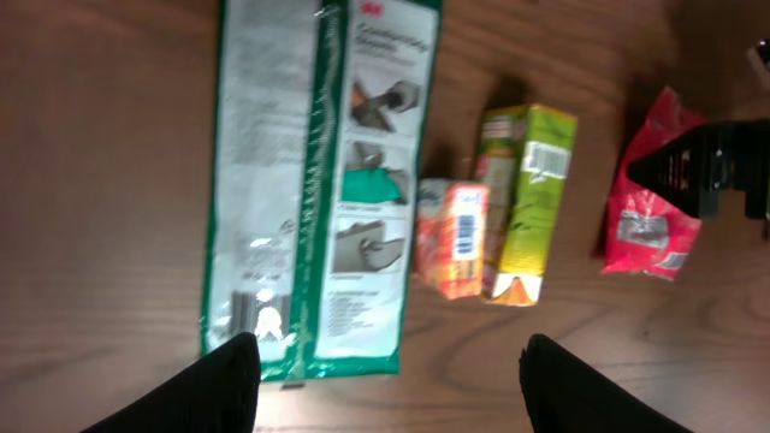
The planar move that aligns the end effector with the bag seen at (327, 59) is 3.6 cm to the left and 5.4 cm up.
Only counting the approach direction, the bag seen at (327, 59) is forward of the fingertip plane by 18.6 cm.
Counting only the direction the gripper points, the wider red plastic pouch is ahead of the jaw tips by 23.5 cm.
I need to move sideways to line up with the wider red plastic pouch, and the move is 23.5 cm to the right.
